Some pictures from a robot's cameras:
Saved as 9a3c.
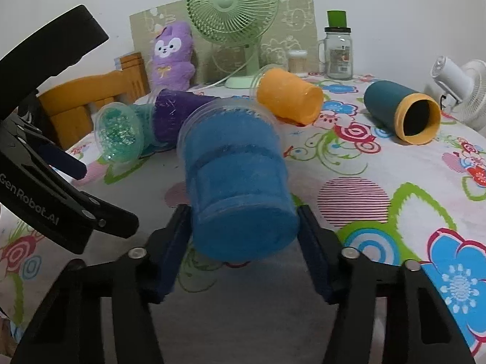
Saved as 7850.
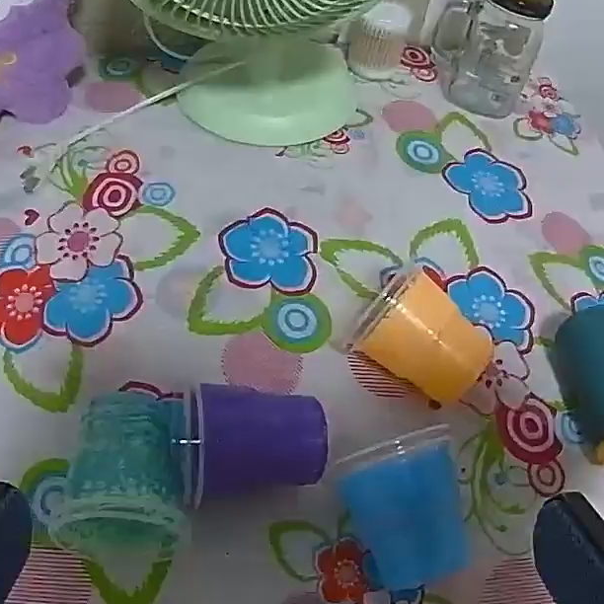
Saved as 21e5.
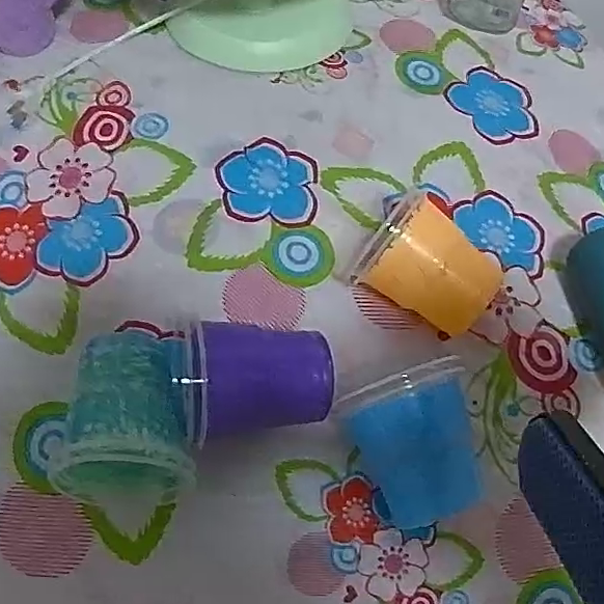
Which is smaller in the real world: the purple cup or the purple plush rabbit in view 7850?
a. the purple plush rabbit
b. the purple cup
b.
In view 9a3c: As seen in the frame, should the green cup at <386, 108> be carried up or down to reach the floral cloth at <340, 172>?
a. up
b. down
b.
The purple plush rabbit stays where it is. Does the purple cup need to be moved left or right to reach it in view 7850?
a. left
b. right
a.
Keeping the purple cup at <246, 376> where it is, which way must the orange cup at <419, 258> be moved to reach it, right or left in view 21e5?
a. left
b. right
a.
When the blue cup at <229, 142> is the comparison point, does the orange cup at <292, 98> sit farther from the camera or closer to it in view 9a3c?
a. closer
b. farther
b.
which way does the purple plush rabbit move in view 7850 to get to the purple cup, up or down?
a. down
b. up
a.
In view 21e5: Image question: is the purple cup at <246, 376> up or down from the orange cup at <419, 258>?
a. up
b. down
b.
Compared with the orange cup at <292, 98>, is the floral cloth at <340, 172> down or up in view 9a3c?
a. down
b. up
a.
